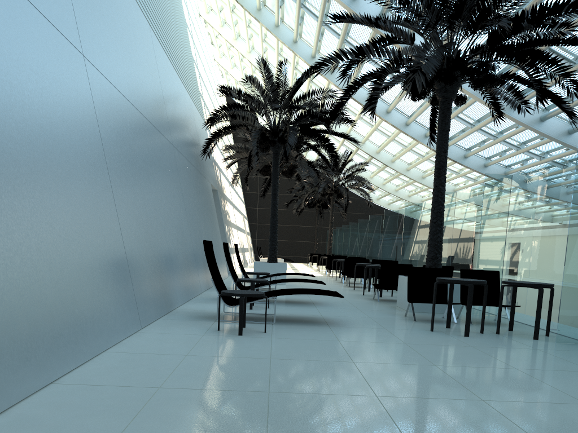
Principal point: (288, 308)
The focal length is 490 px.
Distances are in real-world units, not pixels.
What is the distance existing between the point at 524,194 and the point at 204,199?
883 centimetres

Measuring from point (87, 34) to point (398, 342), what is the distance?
5.38 meters

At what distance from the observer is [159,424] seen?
2945 mm

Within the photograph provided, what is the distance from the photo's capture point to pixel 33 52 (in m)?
4.37

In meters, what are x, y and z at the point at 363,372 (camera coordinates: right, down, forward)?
(0.68, 0.59, 4.48)

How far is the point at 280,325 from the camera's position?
7.03 meters

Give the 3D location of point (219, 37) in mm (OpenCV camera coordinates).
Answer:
(-4168, -16192, 29426)

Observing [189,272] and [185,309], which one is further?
[189,272]

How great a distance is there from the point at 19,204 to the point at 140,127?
192 inches

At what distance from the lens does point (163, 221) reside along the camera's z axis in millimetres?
8494

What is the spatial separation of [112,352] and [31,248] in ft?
4.62

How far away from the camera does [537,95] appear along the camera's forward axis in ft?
26.6

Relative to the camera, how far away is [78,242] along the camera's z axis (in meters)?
4.63

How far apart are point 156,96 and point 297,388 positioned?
8.18 meters

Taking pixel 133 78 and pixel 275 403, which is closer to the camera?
pixel 275 403

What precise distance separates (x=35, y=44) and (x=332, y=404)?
415 centimetres

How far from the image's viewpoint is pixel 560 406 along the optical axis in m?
3.71

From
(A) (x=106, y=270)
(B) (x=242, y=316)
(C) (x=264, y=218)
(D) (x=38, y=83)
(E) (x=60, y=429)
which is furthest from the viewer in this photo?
(C) (x=264, y=218)

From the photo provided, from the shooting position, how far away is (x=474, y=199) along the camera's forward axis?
10820 millimetres

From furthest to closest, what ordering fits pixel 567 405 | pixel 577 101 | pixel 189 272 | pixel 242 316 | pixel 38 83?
pixel 577 101
pixel 189 272
pixel 242 316
pixel 38 83
pixel 567 405

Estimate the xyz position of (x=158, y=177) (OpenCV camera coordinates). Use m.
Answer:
(-2.30, -2.29, 8.65)

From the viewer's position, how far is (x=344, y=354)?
17.1 ft

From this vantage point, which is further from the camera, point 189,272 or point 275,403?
point 189,272
